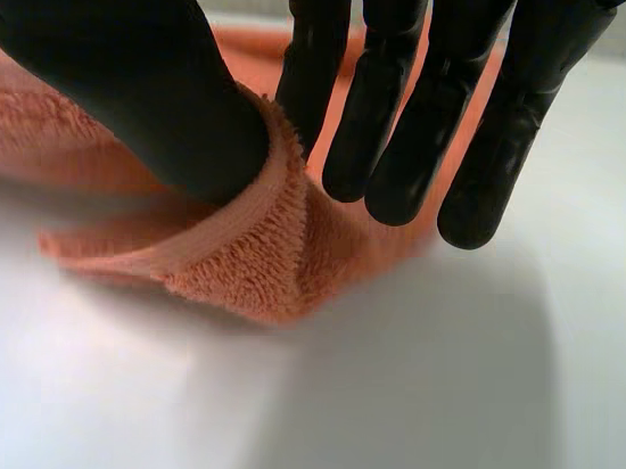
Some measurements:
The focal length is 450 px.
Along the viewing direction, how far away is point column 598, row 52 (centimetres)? 58.6 centimetres
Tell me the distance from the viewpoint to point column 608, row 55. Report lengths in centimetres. 58.4 centimetres
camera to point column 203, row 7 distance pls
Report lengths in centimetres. 72.4 centimetres
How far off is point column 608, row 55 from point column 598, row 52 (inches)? 0.5 inches
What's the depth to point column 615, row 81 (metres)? 0.547 metres
